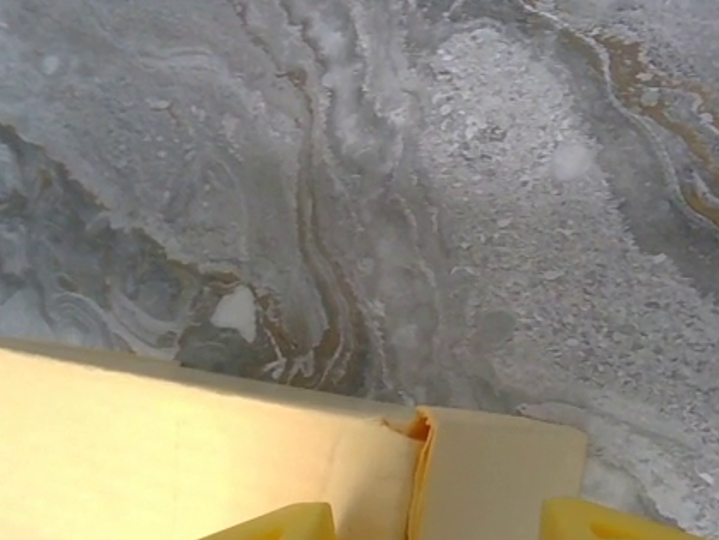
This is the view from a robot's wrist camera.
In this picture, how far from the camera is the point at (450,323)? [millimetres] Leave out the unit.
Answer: 203
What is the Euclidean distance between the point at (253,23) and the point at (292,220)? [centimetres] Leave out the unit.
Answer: 9.0
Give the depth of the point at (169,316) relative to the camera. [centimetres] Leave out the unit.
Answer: 26.3
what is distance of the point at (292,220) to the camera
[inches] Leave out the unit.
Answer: 9.6
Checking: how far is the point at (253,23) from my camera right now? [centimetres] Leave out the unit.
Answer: 27.6
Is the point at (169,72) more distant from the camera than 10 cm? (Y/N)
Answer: Y.
